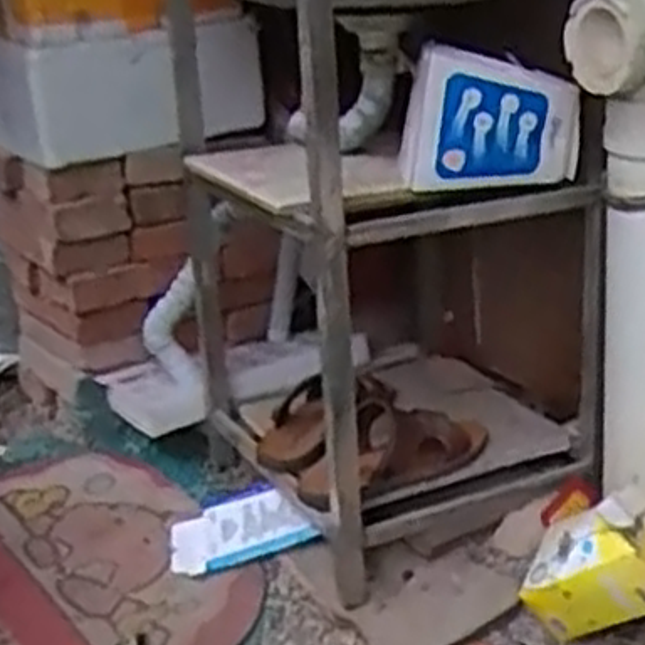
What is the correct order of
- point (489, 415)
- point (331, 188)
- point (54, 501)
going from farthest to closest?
point (54, 501), point (489, 415), point (331, 188)

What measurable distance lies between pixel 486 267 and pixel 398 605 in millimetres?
547

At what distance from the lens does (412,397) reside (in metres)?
1.546

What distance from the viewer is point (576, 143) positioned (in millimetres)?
1188

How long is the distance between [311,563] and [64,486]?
40.2cm

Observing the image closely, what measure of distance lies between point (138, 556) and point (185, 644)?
20.2 centimetres

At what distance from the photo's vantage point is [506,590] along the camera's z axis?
1207mm

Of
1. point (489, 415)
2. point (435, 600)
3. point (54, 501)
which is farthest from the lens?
point (54, 501)

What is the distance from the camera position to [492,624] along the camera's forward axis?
3.874 ft

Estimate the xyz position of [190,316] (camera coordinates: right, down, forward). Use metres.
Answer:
(-0.169, -0.007, 1.534)

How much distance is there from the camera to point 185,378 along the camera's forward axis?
1572 mm

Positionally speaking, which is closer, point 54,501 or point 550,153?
point 550,153

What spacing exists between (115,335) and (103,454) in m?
0.166

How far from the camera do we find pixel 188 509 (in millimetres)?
1492

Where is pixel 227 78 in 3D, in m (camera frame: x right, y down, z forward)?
(-0.119, -0.308, 1.510)

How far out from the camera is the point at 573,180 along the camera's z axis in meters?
1.210

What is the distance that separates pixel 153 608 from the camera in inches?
51.09

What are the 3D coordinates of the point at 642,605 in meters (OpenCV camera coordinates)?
(0.302, 0.267, 1.084)

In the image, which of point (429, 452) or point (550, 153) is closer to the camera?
point (550, 153)

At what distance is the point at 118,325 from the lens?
1.631 m

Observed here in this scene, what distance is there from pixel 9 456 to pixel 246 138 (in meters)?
0.544

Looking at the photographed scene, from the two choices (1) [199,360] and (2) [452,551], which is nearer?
(2) [452,551]

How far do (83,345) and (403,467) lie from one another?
0.550m
